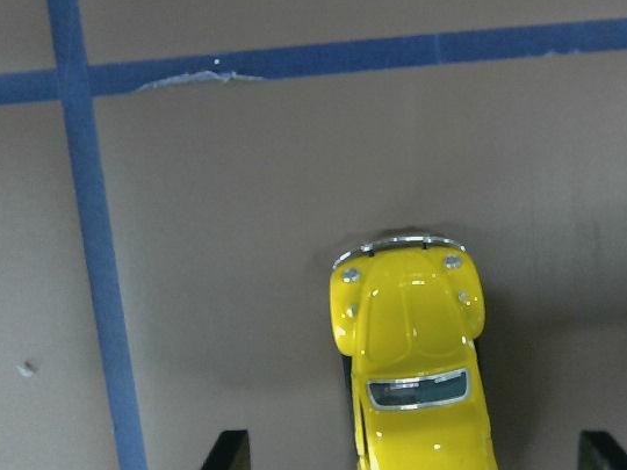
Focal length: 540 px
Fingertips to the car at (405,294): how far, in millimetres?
About 45 millimetres
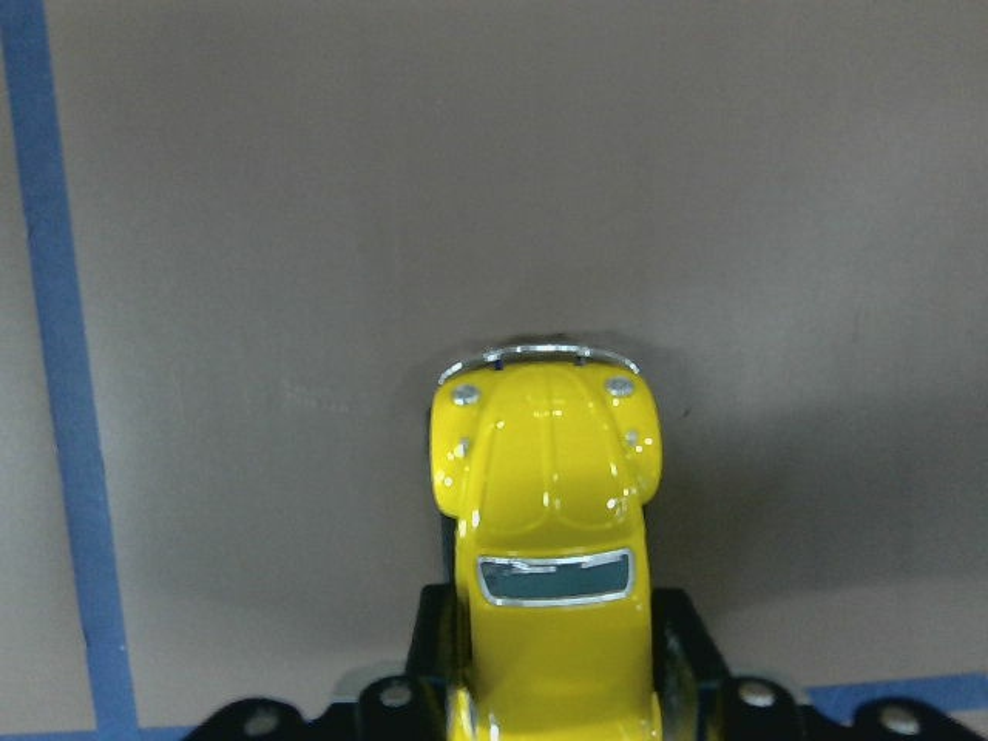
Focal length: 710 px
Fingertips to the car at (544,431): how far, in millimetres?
About 47 millimetres
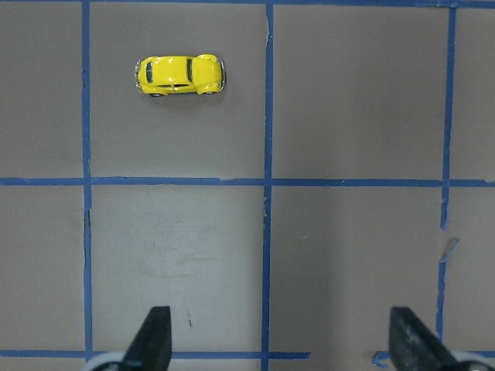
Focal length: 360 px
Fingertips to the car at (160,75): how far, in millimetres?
About 361 millimetres
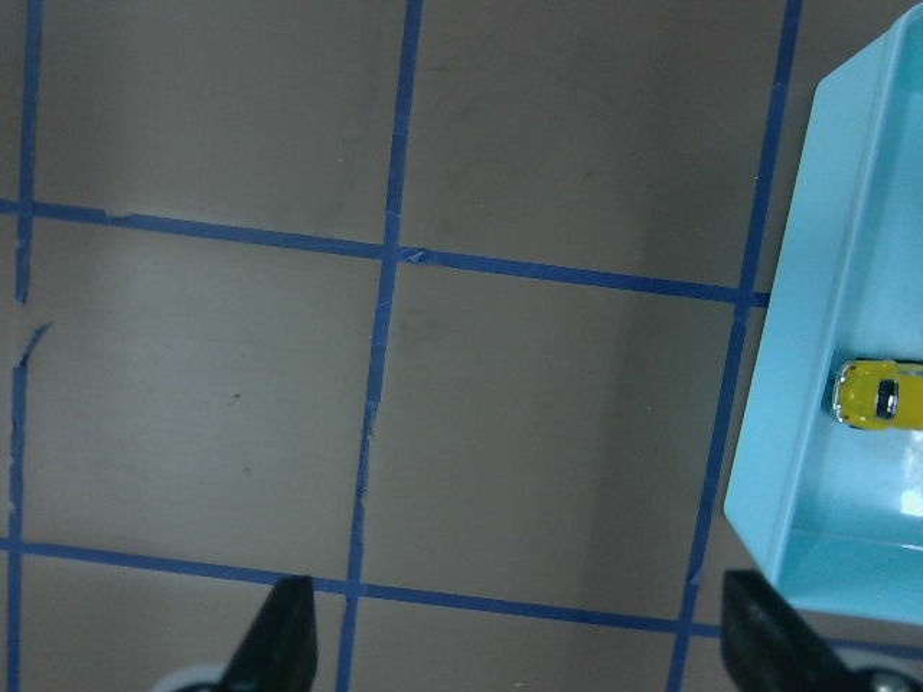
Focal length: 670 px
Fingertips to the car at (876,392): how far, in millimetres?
About 361 millimetres
